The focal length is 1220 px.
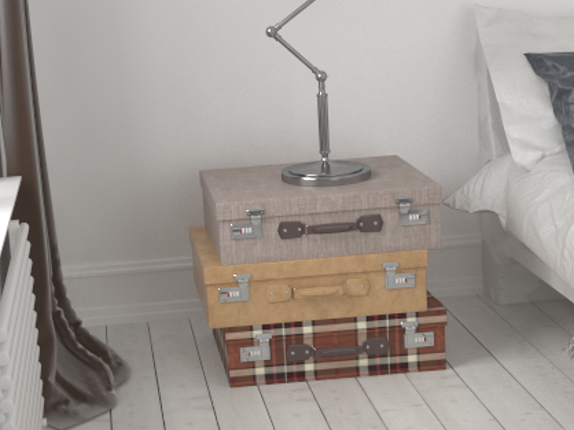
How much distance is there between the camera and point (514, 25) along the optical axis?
4033 millimetres

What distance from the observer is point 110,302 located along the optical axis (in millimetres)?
4195

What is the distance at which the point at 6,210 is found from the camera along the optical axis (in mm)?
2904

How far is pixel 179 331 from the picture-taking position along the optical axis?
4.10 metres

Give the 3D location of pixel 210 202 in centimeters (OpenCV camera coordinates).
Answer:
(-23, -4, 361)

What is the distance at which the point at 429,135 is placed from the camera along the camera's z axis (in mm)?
4257

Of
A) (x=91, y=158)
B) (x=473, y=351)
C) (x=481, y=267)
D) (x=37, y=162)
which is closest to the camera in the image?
(x=37, y=162)

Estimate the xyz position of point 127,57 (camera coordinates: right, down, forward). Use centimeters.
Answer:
(-53, -53, 403)

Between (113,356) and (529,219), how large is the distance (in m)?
1.29

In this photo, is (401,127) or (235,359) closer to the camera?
(235,359)

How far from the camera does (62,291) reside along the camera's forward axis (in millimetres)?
3630

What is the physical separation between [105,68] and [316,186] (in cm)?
90

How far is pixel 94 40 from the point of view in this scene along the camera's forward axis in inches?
157

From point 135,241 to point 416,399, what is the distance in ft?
3.91

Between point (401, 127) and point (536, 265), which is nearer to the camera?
point (536, 265)

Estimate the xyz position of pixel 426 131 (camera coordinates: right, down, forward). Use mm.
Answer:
(473, -289, 4249)

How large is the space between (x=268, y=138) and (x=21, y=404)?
1805 millimetres

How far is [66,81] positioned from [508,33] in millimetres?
1451

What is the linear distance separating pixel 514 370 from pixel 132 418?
1.12 m

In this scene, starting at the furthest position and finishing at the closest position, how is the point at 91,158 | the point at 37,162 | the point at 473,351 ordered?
the point at 91,158 > the point at 473,351 > the point at 37,162

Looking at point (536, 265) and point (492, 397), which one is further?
point (536, 265)

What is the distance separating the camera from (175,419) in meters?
3.37

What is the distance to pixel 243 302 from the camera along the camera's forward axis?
11.6 feet
